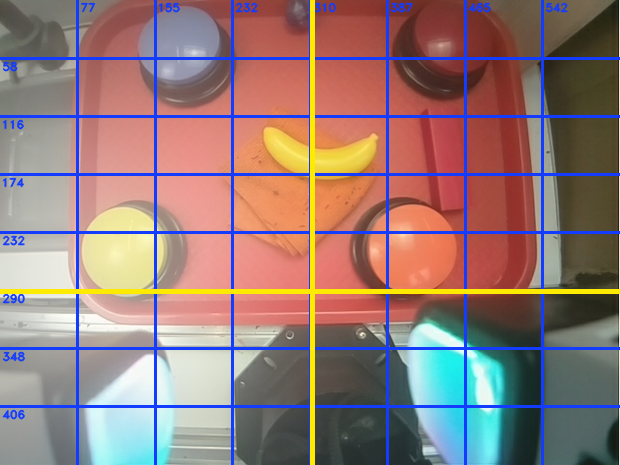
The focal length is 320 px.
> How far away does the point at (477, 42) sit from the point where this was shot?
26.6 cm.
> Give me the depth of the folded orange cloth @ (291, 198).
28.3 cm.
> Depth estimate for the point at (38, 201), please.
30.4 cm.
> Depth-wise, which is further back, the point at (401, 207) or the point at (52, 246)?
The point at (52, 246).
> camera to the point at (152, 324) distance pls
27.4 cm.
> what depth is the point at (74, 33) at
30.4 cm.
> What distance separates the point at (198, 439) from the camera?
29.0 cm.
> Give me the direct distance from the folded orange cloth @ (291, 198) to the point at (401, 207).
9.4 cm.
